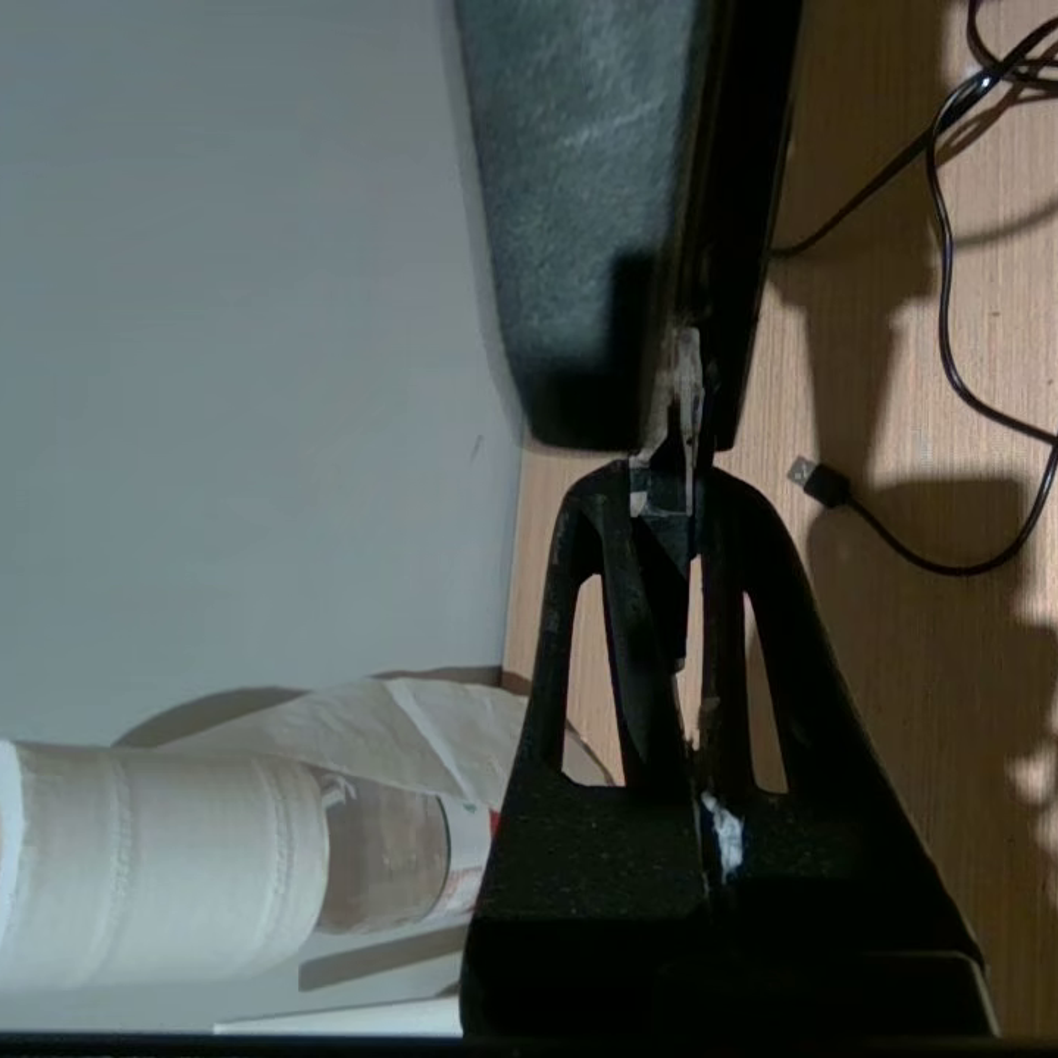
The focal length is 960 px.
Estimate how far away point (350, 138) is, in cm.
54.0
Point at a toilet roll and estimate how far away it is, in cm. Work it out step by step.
Pixel: (140, 854)
Edge pixels: (128, 982), (143, 750)
Apparent span = sqrt((143 - 128)^2 + (982 - 750)^2) = 232 px
Actual span: about 7.6 cm
Distance from the camera = focal length * actual span / apparent span = 960 * 7.6 / 232 = 31.4 cm
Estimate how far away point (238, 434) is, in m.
0.472
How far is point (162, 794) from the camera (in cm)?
32.9
